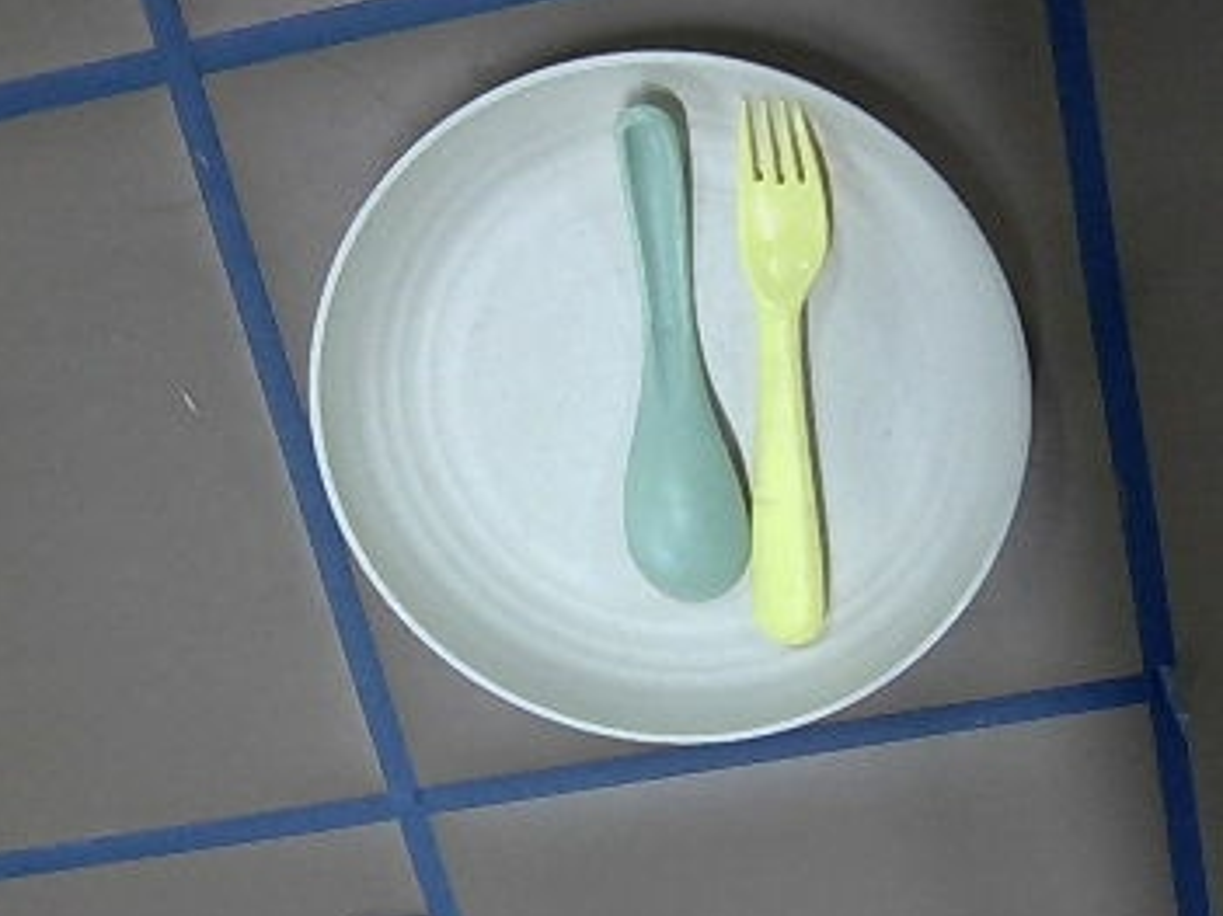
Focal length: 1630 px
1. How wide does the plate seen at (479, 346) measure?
~205 mm.
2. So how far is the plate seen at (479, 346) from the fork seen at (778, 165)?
~104 mm.
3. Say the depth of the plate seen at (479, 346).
~473 mm.
